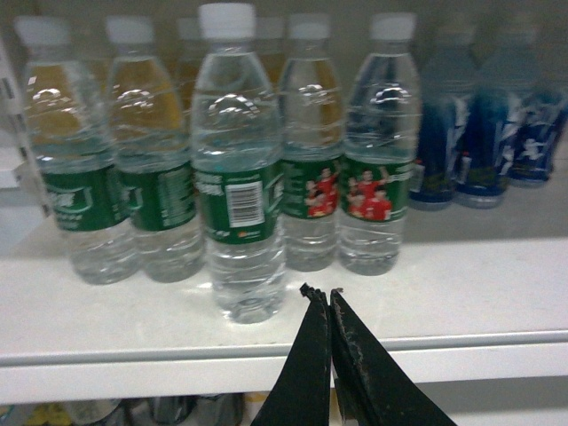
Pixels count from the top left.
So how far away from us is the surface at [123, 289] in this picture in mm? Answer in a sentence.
Its depth is about 332 millimetres.
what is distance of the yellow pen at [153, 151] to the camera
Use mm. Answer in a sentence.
This image doesn't seem to have a yellow pen in it.
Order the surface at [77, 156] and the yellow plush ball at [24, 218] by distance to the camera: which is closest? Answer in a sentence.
I can't tell, because I don't see any yellow plush ball.
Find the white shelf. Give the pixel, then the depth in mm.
[461, 294], 326 millimetres
